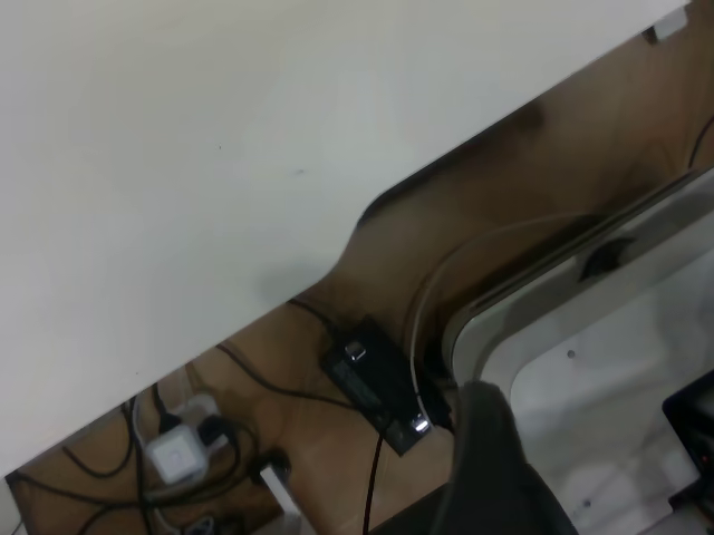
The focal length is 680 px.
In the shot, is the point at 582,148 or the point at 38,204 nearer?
the point at 38,204

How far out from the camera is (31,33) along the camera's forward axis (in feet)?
1.33

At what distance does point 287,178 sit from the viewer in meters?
0.42

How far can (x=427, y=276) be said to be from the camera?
132.9 centimetres

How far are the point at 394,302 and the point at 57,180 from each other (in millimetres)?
956

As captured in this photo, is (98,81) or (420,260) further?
(420,260)

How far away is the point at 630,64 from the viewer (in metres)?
1.32

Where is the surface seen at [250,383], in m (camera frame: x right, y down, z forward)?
(-0.222, 0.211, 1.332)

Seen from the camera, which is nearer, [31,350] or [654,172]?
[31,350]

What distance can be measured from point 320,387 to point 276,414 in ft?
0.33

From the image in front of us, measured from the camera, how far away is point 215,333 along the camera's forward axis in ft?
1.39

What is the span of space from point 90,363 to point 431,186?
97.0 cm

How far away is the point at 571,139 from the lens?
1329 mm

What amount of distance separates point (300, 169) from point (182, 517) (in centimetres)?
110.5

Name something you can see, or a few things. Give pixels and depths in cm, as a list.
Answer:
- black box (373, 380): 129.2 cm
- power strip (180, 451): 121.1 cm

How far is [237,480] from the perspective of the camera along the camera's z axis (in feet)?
4.39

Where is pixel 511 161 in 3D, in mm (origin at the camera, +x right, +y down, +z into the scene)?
(284, -223, 1325)

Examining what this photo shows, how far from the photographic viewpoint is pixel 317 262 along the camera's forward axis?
42.2 centimetres
